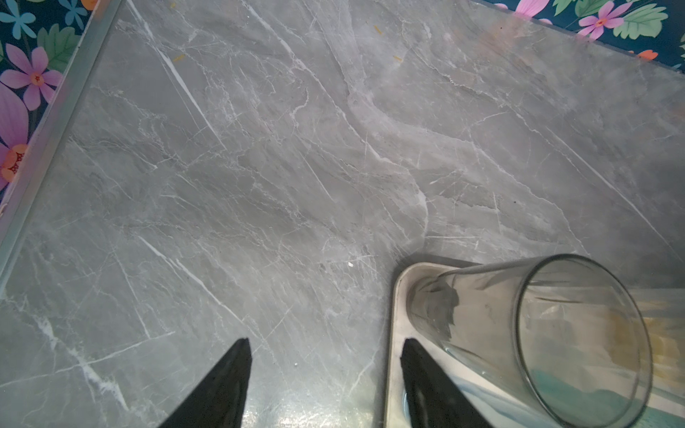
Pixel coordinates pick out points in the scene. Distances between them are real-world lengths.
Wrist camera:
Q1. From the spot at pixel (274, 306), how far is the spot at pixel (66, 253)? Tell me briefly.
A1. Around 19.2 centimetres, point to point.

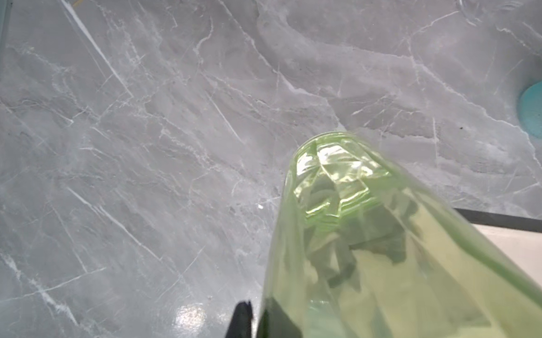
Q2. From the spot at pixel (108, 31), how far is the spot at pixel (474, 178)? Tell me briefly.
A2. Around 42.4 centimetres, point to point.

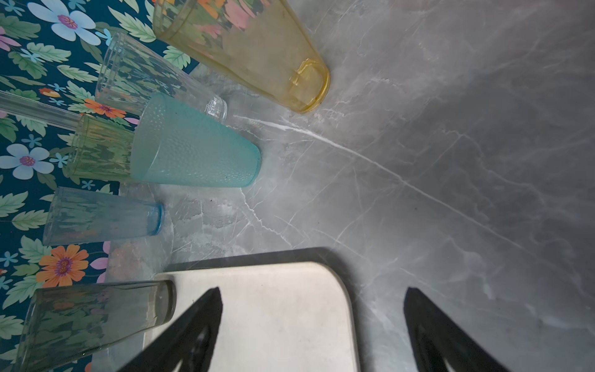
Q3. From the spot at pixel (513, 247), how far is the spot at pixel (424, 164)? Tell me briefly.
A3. Around 6.9 centimetres, point to point.

